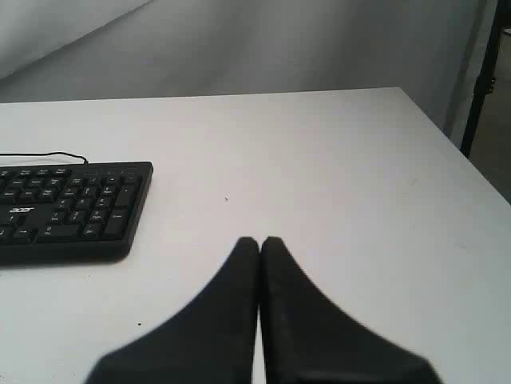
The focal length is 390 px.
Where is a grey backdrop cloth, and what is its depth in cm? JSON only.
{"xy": [168, 47], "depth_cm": 87.1}
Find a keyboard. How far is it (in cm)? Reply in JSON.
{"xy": [66, 214], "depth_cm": 38.3}
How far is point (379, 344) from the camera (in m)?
0.061
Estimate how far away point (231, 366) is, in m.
0.052
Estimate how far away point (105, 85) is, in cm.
90.0
